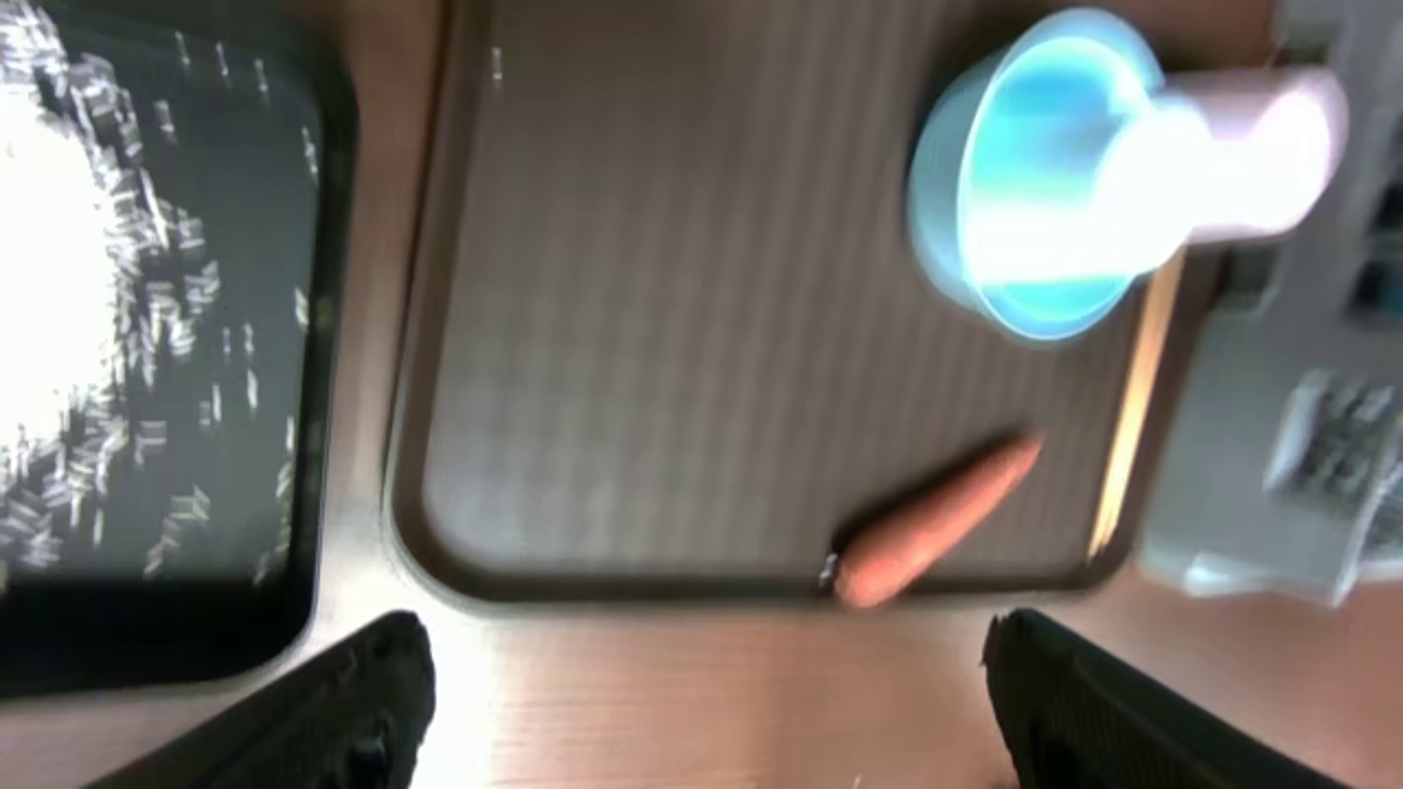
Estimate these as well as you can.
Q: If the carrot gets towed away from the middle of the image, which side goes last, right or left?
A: left
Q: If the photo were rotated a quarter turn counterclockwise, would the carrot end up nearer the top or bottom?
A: top
